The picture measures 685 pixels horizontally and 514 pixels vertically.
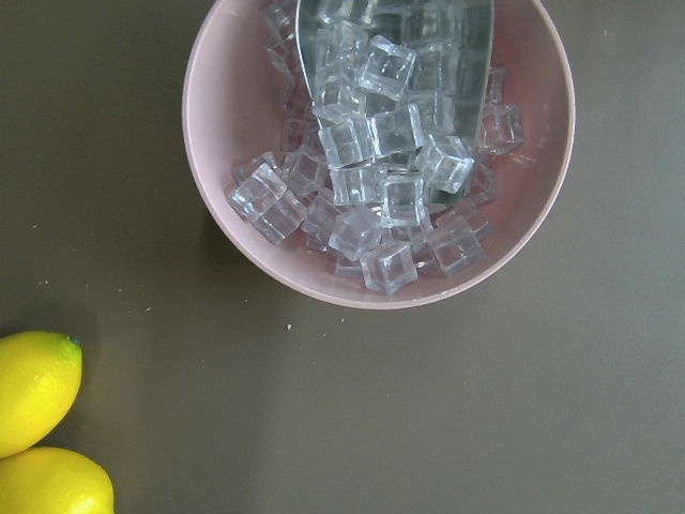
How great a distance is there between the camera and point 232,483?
34.6cm

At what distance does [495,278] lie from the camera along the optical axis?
0.35 m

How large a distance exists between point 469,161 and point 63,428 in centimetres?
32.3

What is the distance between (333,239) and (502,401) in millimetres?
177

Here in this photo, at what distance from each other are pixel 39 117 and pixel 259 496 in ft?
1.01

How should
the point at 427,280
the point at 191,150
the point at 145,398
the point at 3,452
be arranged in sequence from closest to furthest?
the point at 191,150
the point at 427,280
the point at 3,452
the point at 145,398

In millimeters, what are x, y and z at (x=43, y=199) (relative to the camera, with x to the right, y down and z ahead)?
(-211, -39, 347)

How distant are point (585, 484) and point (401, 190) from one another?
0.843 feet

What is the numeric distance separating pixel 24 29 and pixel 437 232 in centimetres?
32.2

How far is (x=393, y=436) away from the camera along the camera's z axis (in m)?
0.35

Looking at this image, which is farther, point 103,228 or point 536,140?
point 103,228

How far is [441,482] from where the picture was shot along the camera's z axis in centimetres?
34.8

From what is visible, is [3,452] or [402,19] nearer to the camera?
[402,19]

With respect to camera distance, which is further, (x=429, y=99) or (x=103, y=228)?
(x=103, y=228)

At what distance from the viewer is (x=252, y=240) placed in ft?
0.88

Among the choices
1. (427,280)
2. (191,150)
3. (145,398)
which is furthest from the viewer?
(145,398)

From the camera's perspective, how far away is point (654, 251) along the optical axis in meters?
0.35

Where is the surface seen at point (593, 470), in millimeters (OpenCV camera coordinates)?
(177, 152, 349)

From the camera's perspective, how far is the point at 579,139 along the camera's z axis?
0.35 metres

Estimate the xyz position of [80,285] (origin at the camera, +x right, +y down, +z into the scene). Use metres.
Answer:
(-0.184, 0.021, 0.346)

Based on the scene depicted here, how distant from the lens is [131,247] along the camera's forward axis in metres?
0.35

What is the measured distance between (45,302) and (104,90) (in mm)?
154

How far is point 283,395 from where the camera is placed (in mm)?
347
